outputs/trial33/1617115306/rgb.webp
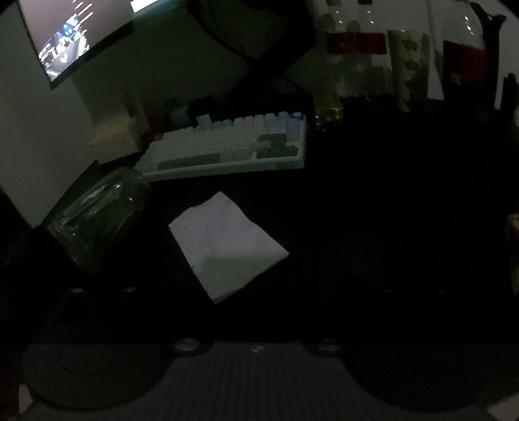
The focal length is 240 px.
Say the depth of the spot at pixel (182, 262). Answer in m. about 0.265 meters
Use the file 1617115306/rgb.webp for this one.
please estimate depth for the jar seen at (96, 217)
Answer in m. about 0.225 meters
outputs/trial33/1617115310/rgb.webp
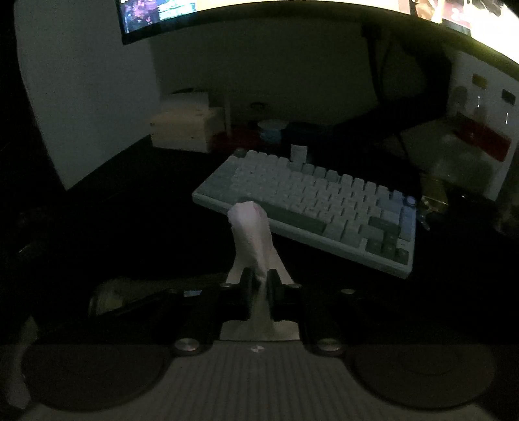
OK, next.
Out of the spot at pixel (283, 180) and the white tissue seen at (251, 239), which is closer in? the white tissue seen at (251, 239)
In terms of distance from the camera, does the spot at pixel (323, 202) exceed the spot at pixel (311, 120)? no
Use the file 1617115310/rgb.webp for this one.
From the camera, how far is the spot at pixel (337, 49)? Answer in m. about 0.368 meters
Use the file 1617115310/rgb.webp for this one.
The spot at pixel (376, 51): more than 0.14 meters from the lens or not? yes
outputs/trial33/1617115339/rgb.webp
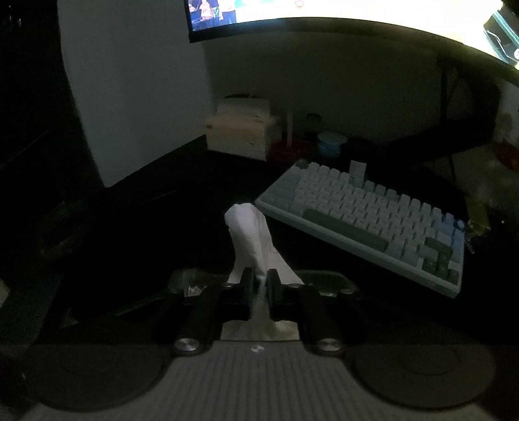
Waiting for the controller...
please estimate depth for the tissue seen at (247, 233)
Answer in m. about 0.146 meters
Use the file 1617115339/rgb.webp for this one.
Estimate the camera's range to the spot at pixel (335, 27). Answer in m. about 0.178 meters
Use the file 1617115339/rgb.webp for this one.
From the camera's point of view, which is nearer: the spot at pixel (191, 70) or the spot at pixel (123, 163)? the spot at pixel (191, 70)
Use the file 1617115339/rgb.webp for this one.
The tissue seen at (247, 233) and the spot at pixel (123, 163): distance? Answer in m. about 1.126 meters
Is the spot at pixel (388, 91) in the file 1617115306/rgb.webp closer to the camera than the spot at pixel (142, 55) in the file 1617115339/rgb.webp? yes
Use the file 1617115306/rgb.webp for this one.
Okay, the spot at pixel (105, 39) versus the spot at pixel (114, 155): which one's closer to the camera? the spot at pixel (105, 39)
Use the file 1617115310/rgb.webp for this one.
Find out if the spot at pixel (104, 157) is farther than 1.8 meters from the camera no
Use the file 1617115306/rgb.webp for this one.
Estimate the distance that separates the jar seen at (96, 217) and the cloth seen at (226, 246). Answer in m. about 0.154 meters
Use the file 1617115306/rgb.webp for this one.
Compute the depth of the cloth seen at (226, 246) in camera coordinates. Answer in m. about 0.267 meters
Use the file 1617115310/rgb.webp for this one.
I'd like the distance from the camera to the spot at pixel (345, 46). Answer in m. about 0.355 meters
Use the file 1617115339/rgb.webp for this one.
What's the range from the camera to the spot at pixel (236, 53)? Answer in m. about 0.544 meters
